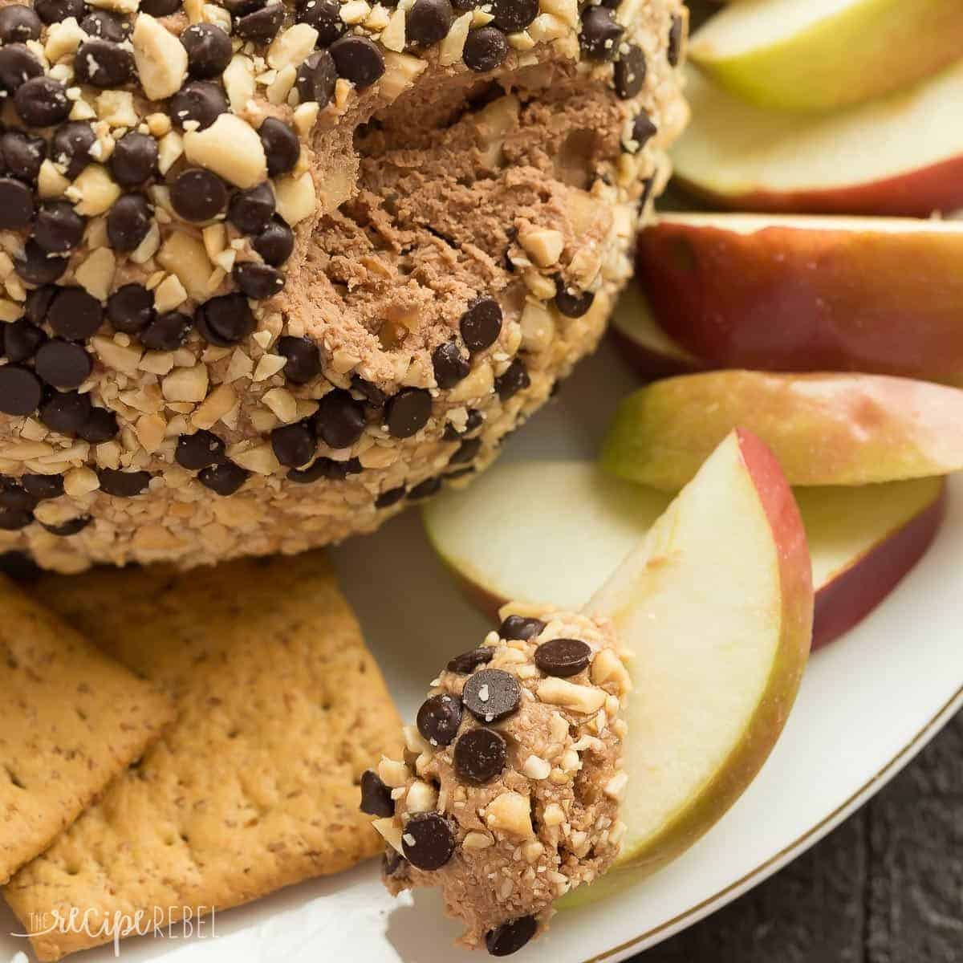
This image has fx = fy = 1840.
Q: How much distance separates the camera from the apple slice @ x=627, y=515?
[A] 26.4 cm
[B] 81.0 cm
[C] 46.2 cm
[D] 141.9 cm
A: [A]
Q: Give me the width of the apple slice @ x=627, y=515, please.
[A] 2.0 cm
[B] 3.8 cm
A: [A]
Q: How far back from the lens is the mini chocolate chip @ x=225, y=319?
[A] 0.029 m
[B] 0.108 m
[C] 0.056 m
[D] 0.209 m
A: [D]
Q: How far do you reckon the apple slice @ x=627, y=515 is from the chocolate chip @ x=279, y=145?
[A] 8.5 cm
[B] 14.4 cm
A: [A]
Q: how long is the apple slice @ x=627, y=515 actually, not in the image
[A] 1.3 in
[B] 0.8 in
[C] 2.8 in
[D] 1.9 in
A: [C]
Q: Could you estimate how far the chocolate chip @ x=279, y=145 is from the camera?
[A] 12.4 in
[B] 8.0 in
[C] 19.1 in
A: [B]
